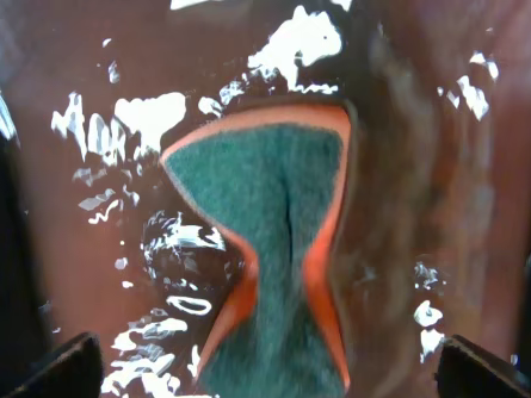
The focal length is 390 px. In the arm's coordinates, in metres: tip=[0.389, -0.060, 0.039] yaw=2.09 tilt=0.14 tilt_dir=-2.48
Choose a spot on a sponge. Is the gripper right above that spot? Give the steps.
Sponge: pixel (254, 170)
Going straight down, the gripper lands at: (269, 326)
Gap right in the image: about -0.004 m
Gap up in the image: about 0.044 m
Image right, in the arm's axes = (cos(yaw), sin(yaw)) = (cos(2.09), sin(2.09)) = (-0.496, 0.868)
Image up, in the arm's axes = (-sin(yaw), cos(yaw)) = (-0.868, -0.496)
Move = gap right * image right + gap up * image up = -0.004 * (-0.496, 0.868) + 0.044 * (-0.868, -0.496) = (-0.036, -0.025) m
Target = tip + move = (0.389, -0.060) + (-0.036, -0.025) = (0.353, -0.085) m
Distance to move = sqrt((-0.036)^2 + (-0.025)^2) = 0.044 m
Lined up (within 0.02 m)? 0.044 >= 0.02, so no
